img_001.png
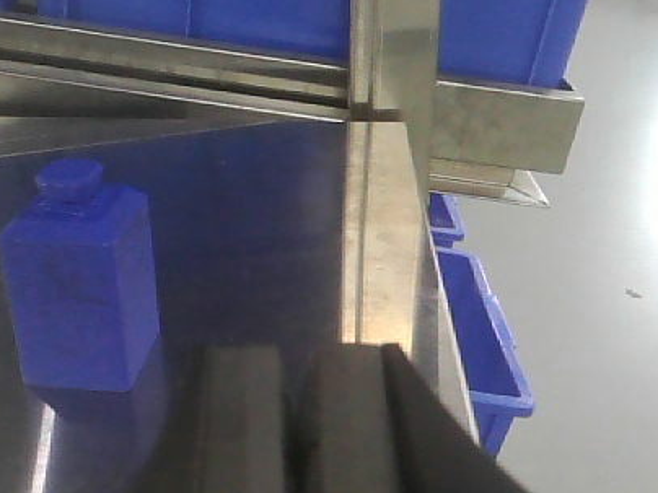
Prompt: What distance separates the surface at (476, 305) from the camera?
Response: 109.8 centimetres

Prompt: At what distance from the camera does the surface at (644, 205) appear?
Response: 206.0 centimetres

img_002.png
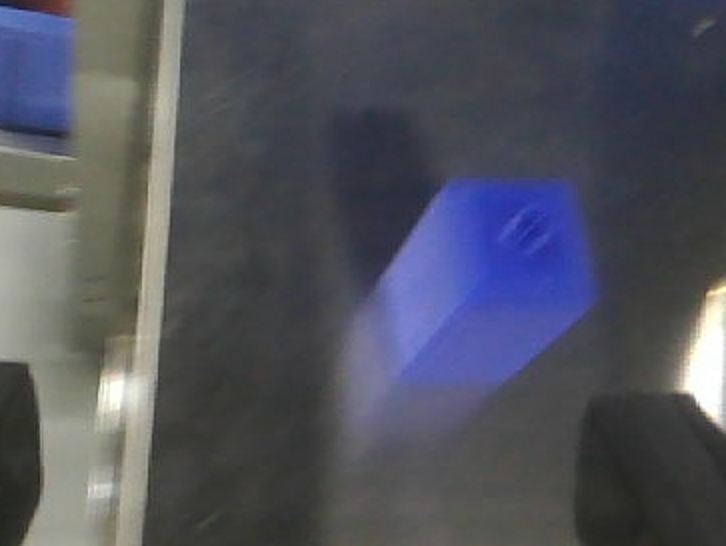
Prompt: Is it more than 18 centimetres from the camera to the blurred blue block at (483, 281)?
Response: yes

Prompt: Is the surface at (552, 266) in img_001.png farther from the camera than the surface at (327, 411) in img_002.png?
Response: yes

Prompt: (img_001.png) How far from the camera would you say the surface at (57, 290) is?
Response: 30.0 centimetres

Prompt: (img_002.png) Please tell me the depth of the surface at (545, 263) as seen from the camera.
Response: 30.5 centimetres

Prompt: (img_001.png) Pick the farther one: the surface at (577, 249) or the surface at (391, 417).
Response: the surface at (577, 249)

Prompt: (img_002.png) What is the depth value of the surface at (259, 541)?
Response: 31.8 centimetres

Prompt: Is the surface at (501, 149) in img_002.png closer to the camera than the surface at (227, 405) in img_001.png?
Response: no

